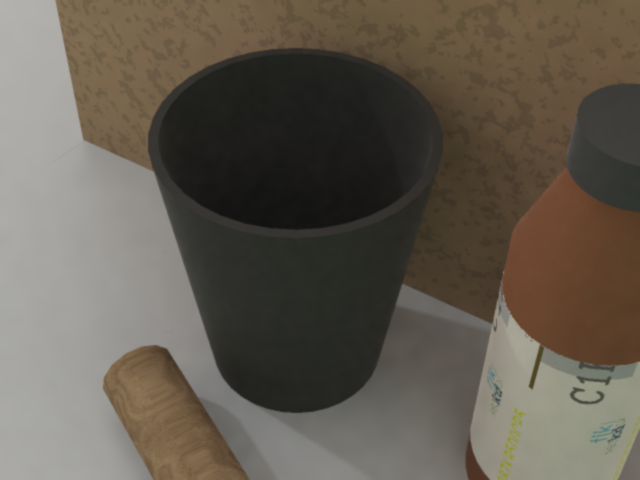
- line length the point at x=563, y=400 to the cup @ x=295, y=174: 128 mm
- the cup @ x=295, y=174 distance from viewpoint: 347 mm
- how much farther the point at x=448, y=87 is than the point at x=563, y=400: 48 mm
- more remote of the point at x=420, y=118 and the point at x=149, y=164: The point at x=149, y=164
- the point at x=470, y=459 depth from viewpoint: 317 mm
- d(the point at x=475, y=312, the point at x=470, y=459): 68 mm
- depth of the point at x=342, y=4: 313 mm
